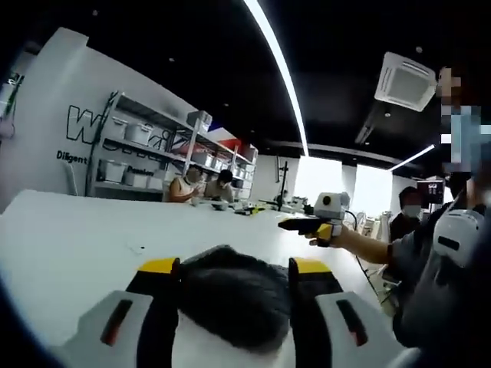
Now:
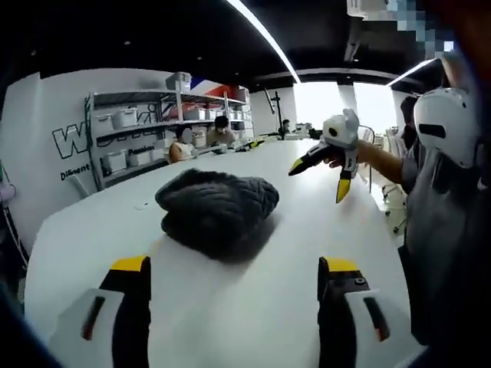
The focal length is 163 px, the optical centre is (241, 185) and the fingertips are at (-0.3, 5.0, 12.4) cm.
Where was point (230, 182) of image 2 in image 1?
[272, 276]
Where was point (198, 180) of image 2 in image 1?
[234, 264]
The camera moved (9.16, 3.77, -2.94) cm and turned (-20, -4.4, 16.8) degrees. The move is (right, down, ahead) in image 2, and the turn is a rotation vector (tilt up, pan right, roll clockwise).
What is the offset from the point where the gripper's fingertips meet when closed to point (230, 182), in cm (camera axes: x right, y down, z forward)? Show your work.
In image 1: (272, 276)
Lens distortion: too large to triangulate
Depth by eye ≈ 23.9 cm
Right of the camera = (x − centre x) × depth / focal length = (230 − 241) × 23.9 / 163 = -1.6 cm
Down from the camera = (y − centre y) × depth / focal length = (182 − 185) × 23.9 / 163 = -0.4 cm
From the fingertips = (right, down, depth) − fingertips = (-1.6, -0.4, 23.9) − (-0.3, 5.0, 12.4) = (-1.3, -5.4, 11.5) cm
Between the fingers? no
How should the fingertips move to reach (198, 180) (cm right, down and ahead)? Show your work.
In image 1: (234, 264)
Lens distortion: small
With the camera's turn undone = (234, 264) rotated by (20, 4.4, -16.8) degrees = (260, 200)
Disparity in x = 260 − 198 = 62 px
Pixels from centre = 260 − 241 = 19 px
Depth = (focal length × move right − pixels from centre × move ahead) / disparity = (163 × 9.16 − 19 × (-2.94)) / 62 = (1493.08 − (-55.86)) / 62 = 1548.94 / 62 = 25.0 cm
Right of the camera ≈ -6.8 cm
Down from the camera ≈ -0.7 cm
From the fingertips = (right, down, depth) − fingertips = (-6.8, -0.7, 25.0) − (-0.3, 5.0, 12.4) = (-6.5, -5.7, 12.6) cm
Between the fingers? no
